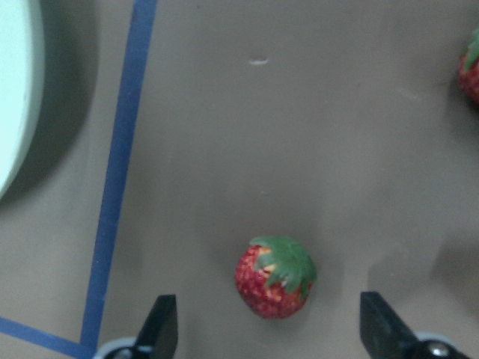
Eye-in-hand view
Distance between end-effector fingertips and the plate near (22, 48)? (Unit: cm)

14.7 cm

